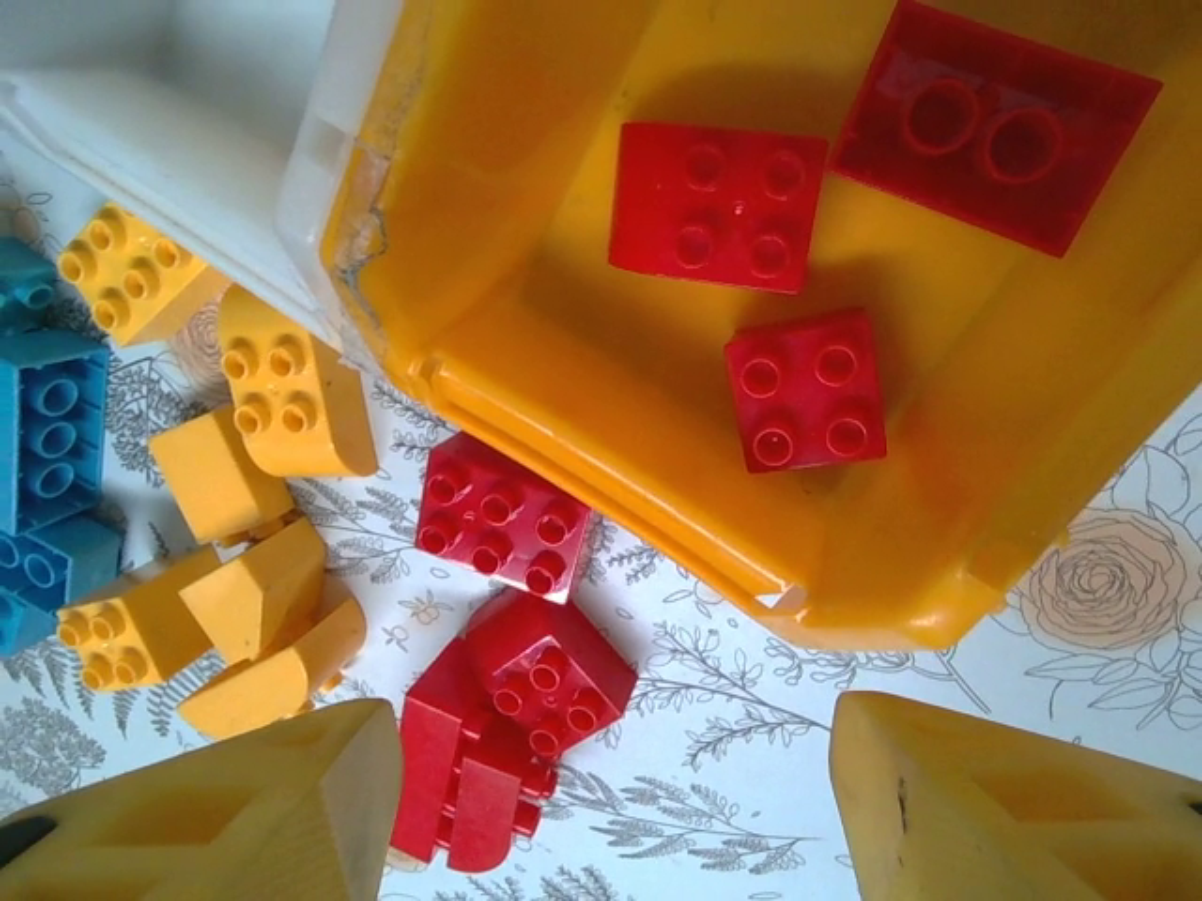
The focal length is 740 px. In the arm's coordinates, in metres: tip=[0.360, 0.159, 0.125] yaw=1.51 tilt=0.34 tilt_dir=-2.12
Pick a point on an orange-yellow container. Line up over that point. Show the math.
Orange-yellow container: at (1033, 365)
Where the gripper would land: (707, 529)
Gap right in the image: about 0.056 m
Gap up in the image: about 0.038 m
Image right, in the arm's axes = (cos(yaw), sin(yaw)) = (cos(1.51), sin(1.51)) = (0.061, 0.998)
Image up, in the arm's axes = (-sin(yaw), cos(yaw)) = (-0.998, 0.061)
Move = gap right * image right + gap up * image up = 0.056 * (0.061, 0.998) + 0.038 * (-0.998, 0.061) = (-0.035, 0.058) m
Goal = tip + move = (0.360, 0.159) + (-0.035, 0.058) = (0.325, 0.217) m
Length of the move = sqrt((-0.035)^2 + 0.058^2) = 0.068 m
Lined up before the move (within 0.02 m)? 0.068 >= 0.02, so no
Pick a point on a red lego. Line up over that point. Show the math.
Red lego: at (979, 122)
Where the gripper would land: (707, 529)
Gap right in the image: about 0.047 m
Gap up in the image: about 0.080 m
Image right, in the arm's axes = (cos(yaw), sin(yaw)) = (cos(1.51), sin(1.51)) = (0.061, 0.998)
Image up, in the arm's axes = (-sin(yaw), cos(yaw)) = (-0.998, 0.061)
Move = gap right * image right + gap up * image up = 0.047 * (0.061, 0.998) + 0.080 * (-0.998, 0.061) = (-0.077, 0.052) m
Goal = tip + move = (0.360, 0.159) + (-0.077, 0.052) = (0.283, 0.211) m
Length of the move = sqrt((-0.077)^2 + 0.052^2) = 0.093 m
Lined up before the move (within 0.02 m)? 0.093 >= 0.02, so no
